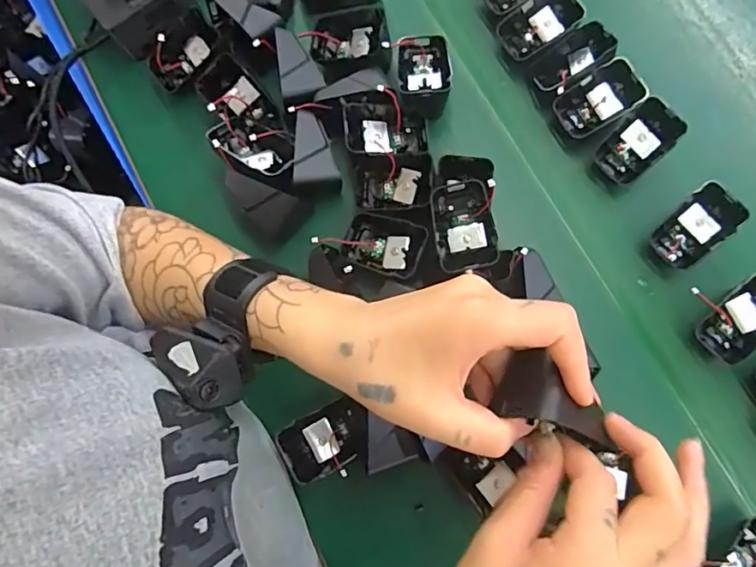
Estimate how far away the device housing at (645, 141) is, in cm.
42.4
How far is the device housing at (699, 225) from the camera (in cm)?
40.8
